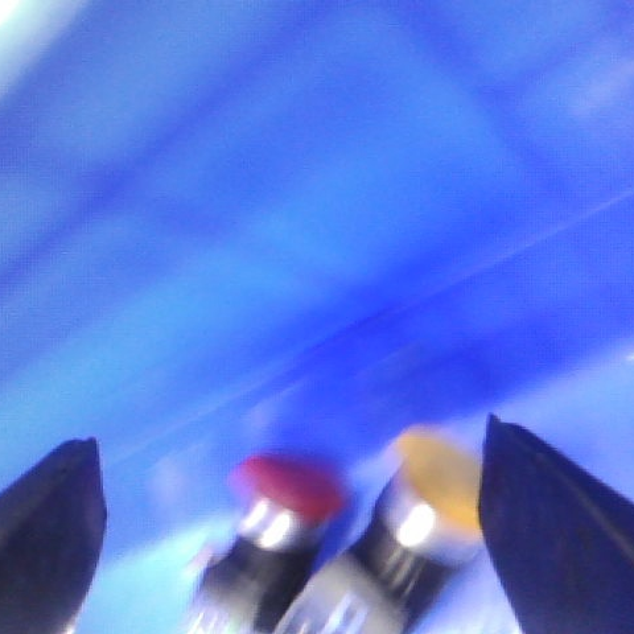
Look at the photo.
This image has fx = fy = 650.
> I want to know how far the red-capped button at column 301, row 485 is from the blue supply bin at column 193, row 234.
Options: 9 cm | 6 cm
9 cm
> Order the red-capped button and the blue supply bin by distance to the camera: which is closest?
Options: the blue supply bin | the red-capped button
the blue supply bin
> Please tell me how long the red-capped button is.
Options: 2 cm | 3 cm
3 cm
